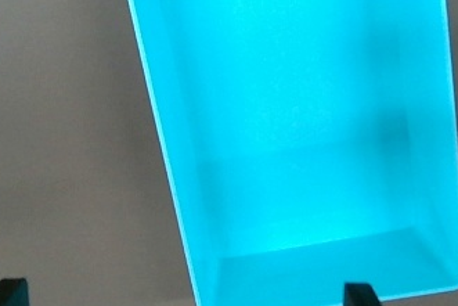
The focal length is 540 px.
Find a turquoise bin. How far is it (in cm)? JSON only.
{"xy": [295, 54], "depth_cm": 45.7}
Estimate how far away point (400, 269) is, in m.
0.44
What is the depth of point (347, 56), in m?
0.46
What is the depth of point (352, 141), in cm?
47.5
